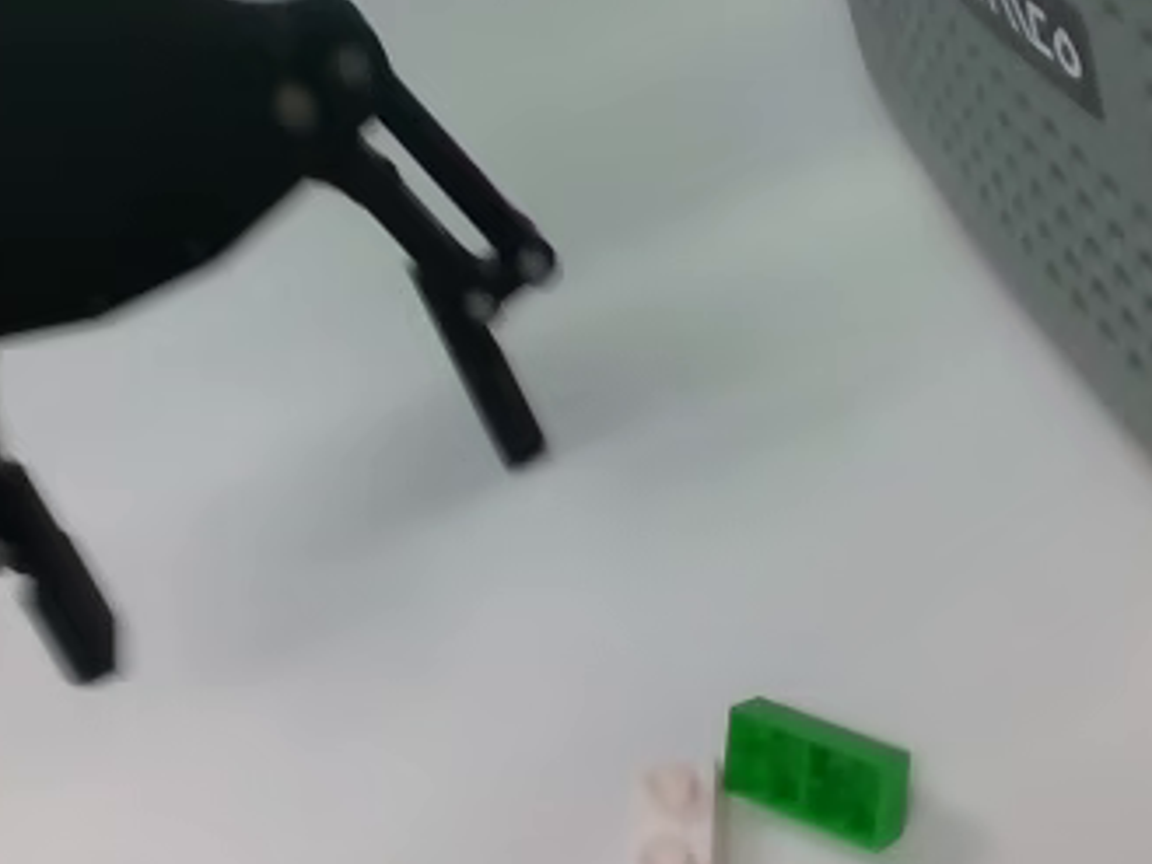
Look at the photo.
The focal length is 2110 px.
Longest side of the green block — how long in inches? Looks like 1.3 inches.
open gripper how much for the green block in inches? About 0.7 inches.
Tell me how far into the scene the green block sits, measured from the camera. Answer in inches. Depth: 14.6 inches.
